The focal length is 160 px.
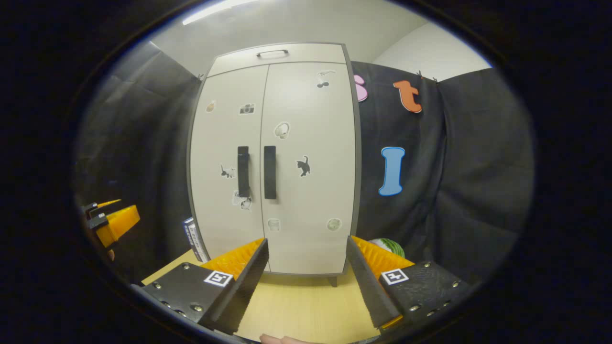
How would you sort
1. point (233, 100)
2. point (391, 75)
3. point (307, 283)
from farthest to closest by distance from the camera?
point (391, 75)
point (307, 283)
point (233, 100)

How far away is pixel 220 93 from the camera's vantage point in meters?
0.39

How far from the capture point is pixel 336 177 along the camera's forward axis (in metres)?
0.41

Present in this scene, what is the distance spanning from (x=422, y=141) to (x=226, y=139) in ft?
3.30

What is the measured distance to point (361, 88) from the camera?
726 mm

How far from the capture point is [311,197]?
0.42 metres

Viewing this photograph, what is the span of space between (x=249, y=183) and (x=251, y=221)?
0.14 meters

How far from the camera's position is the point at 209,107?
390 mm

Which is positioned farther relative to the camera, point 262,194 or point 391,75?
point 391,75

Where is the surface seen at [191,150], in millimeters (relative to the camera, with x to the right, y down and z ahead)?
(-388, -95, 403)

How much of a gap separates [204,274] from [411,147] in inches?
39.72

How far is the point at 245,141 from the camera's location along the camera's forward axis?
40.4 centimetres

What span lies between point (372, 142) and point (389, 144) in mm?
108

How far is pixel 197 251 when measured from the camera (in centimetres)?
53.8

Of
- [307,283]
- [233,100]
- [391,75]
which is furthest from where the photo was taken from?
[391,75]

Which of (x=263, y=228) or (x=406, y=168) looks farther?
(x=406, y=168)

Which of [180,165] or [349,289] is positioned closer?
[349,289]

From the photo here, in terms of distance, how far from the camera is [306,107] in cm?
39.2

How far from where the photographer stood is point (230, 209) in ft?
1.41

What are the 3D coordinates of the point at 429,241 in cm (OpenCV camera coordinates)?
(97.0, 58.7, 81.7)

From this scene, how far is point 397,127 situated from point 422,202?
1.920 feet

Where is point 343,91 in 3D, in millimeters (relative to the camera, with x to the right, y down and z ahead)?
(106, -283, 383)

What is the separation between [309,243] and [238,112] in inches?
20.23
